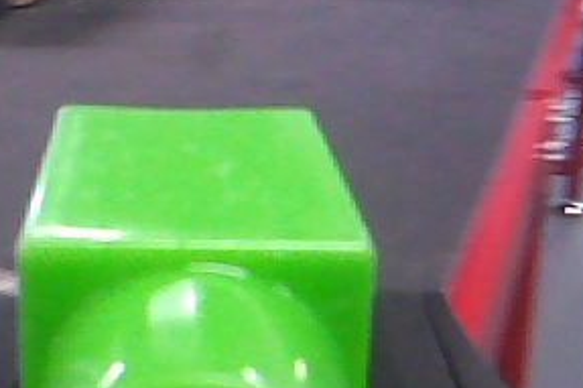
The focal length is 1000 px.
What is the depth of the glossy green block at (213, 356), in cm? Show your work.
Real size ≈ 3.3 cm
Edge pixels: (19, 356), (368, 356)
Size in the image = 368 − 19 = 349 px
Distance from the camera = focal length × real size / size in the image = 1000 × 3.3 / 349 = 9.5 cm
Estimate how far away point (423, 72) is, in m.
1.164
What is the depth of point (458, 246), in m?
0.888
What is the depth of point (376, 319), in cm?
11.2
